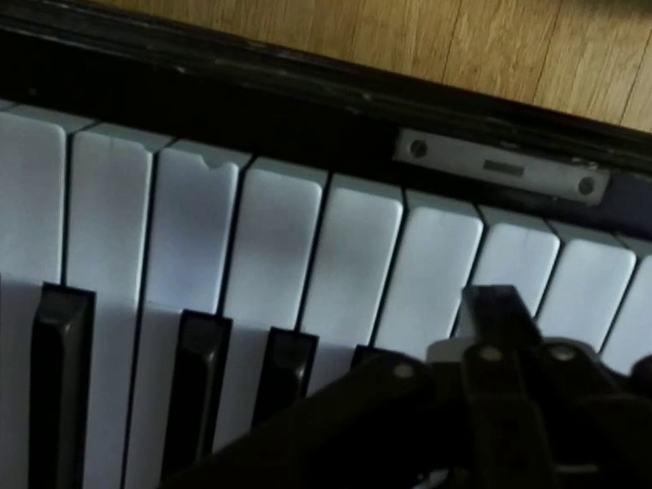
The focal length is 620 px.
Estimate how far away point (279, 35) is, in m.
0.832
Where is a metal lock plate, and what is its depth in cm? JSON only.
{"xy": [500, 165], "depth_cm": 19.4}
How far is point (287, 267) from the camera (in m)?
0.183
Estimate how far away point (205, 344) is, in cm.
18.5
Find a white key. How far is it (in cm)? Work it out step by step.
Location: (516, 248)
Endpoints: (479, 252), (552, 270)
Apparent size = sqrt((552 - 479)^2 + (270 - 252)^2) = 75 px
Real size: about 2.2 cm
Depth = focal length * real size / apparent size = 620 * 2.2 / 75 = 18.2 cm
